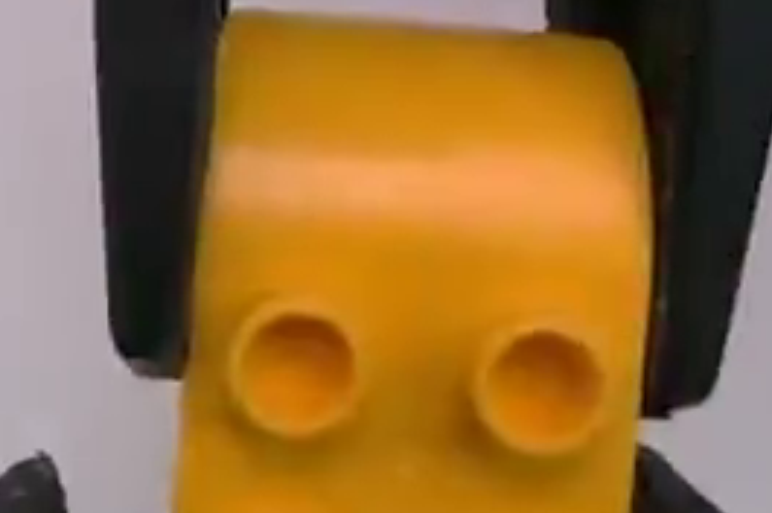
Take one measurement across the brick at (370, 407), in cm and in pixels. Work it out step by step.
True span ≈ 3.1 cm
Endpoints: (182, 393), (635, 429)
Span in the image = √((635 − 182)² + (429 − 393)²) = 454 px
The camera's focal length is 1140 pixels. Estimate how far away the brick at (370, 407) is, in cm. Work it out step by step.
Distance from the camera = focal length × true span / span in the image = 1140 × 3.1 / 454 = 7.8 cm
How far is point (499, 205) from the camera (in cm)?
7.7
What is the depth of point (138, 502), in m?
0.33
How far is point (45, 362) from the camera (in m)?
0.36
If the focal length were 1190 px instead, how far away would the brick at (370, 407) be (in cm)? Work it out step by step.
Distance from the camera = focal length × true span / span in the image = 1190 × 3.1 / 454 = 8.1 cm
